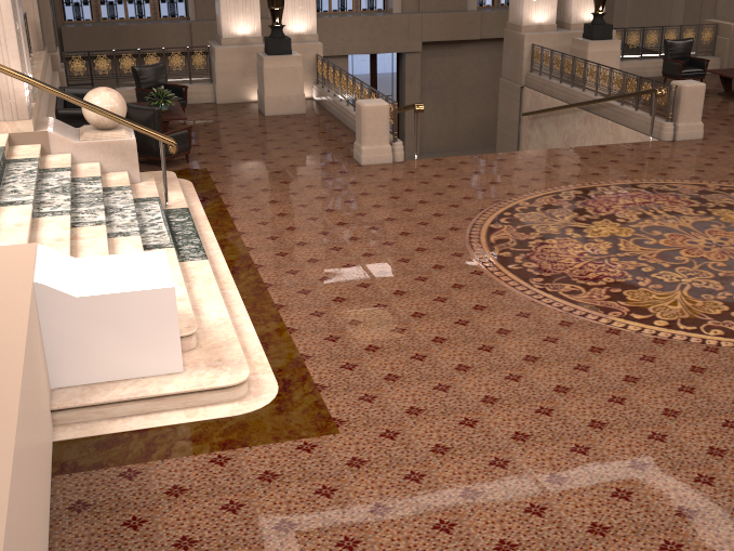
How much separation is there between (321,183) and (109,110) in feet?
9.02

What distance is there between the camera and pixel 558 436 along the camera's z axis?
20.6 feet

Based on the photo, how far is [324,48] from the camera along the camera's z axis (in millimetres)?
24204

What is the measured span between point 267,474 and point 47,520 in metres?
1.32

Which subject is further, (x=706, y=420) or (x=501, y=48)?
(x=501, y=48)

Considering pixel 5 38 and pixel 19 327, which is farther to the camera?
pixel 5 38

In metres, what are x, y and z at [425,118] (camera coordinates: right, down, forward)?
(1.59, -4.25, 26.25)

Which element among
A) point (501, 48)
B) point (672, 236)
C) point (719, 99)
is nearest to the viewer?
point (672, 236)

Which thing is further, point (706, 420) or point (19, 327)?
point (706, 420)

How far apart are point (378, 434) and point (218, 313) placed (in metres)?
2.20

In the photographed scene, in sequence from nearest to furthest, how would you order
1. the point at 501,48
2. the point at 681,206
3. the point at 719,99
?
the point at 681,206 → the point at 719,99 → the point at 501,48

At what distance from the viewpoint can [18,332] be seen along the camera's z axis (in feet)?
18.3

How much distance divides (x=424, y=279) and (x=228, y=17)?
9.79 meters

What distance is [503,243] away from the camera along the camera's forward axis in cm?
1004

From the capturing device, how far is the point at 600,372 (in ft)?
23.5

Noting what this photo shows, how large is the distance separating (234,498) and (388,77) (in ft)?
68.6

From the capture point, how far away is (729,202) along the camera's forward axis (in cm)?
1133

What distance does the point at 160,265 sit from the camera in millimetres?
7087

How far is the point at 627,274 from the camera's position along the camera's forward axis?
30.0 feet

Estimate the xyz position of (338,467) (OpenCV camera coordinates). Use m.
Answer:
(-0.18, 1.21, 5.97)

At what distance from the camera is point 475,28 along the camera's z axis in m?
25.1

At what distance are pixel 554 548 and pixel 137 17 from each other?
21201 mm

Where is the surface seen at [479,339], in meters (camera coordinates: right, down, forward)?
(0.92, 0.52, 7.76)
